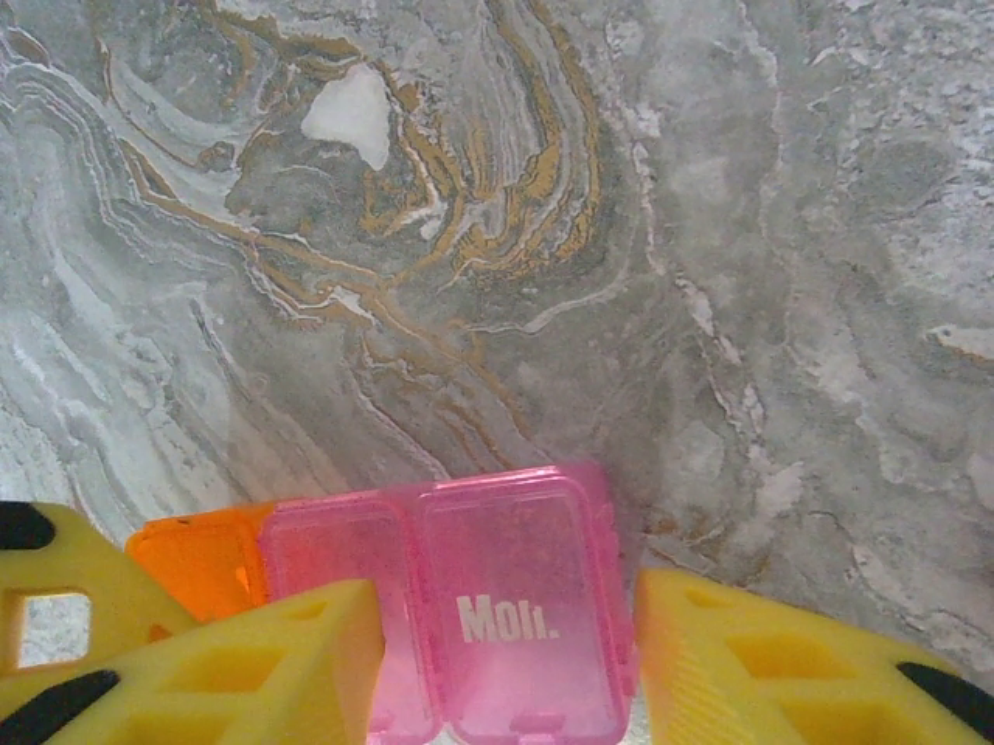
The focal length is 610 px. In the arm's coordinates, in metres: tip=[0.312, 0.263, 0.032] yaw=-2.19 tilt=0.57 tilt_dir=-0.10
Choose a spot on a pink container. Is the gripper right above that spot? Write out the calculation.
Pink container: pixel (505, 544)
Spot straight below the gripper: (505, 602)
Error right in the image ≈ 0.002 m
Error up in the image ≈ 0.011 m
Image right, in the arm's axes = (cos(yaw), sin(yaw)) = (cos(-2.19), sin(-2.19)) = (-0.580, -0.814)
Image up, in the arm's axes = (-sin(yaw), cos(yaw)) = (0.814, -0.580)
Move = error right × image right + error up × image up = 0.002 × (-0.580, -0.814) + 0.011 × (0.814, -0.580) = (0.008, -0.008) m
Target = tip + move = (0.312, 0.263) + (0.008, -0.008) = (0.320, 0.255) m
Distance to move = √(0.008² + (-0.008)²) = 0.011 m
Lined up (within 0.02 m)? 0.011 < 0.02, so yes
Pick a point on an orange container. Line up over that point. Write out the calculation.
Orange container: pixel (194, 562)
Spot straight below the gripper: (505, 602)
Error right in the image ≈ -0.052 m
Error up in the image ≈ 0.006 m
Image right, in the arm's axes = (cos(yaw), sin(yaw)) = (cos(-2.19), sin(-2.19)) = (-0.580, -0.814)
Image up, in the arm's axes = (-sin(yaw), cos(yaw)) = (0.814, -0.580)
Move = error right × image right + error up × image up = -0.052 × (-0.580, -0.814) + 0.006 × (0.814, -0.580) = (0.035, 0.039) m
Target = tip + move = (0.312, 0.263) + (0.035, 0.039) = (0.347, 0.302) m
Distance to move = √(0.035² + 0.039²) = 0.052 m
Lined up already (within 0.02 m)? 0.052 ≥ 0.02, so no
